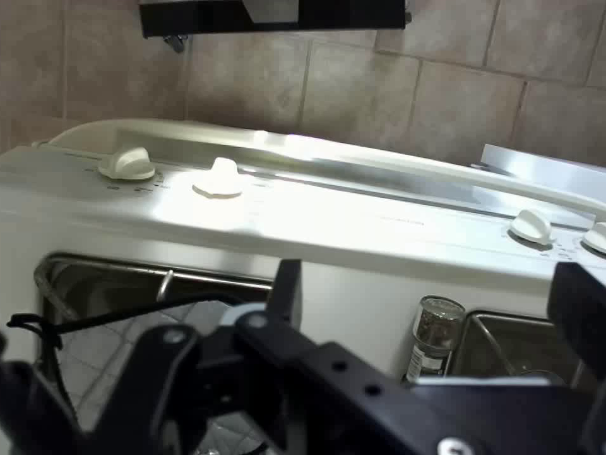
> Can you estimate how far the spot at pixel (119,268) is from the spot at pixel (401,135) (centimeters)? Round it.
Around 101cm.
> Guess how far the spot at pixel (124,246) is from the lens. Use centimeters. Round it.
Around 41cm.
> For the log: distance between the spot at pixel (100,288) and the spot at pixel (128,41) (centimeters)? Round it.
Around 97cm.
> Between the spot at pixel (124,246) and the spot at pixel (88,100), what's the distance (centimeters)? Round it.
Around 98cm.
